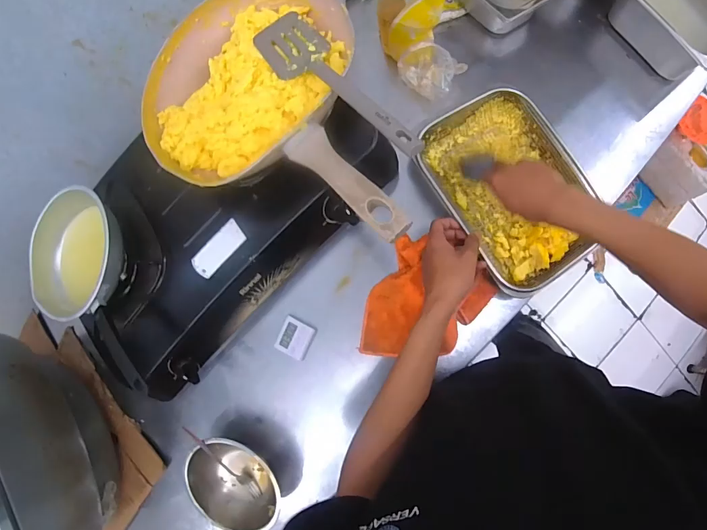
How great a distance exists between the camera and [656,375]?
4.213 ft

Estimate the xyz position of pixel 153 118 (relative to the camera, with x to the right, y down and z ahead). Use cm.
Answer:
(-29.9, -20.2, 52.4)

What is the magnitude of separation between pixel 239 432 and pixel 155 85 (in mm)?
570

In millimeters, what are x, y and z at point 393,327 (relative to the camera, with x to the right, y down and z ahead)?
(62, 97, 645)

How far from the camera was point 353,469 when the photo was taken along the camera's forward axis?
1.395ft

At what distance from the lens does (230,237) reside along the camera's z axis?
59.0 cm

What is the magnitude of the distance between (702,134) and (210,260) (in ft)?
5.146

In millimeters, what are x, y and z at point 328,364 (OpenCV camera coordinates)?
(-43, 158, 652)

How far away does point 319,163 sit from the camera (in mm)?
442

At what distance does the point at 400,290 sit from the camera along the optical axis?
2.094 ft

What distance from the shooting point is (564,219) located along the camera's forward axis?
0.416m

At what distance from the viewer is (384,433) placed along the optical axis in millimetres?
433

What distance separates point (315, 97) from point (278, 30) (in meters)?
0.126

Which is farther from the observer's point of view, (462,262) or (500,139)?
(500,139)

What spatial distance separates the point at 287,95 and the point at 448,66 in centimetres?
29.9

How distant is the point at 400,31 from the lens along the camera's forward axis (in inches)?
23.66

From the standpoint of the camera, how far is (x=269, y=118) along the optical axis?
0.510m

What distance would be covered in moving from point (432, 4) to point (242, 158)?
0.352 metres

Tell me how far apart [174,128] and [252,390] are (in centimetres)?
42.5
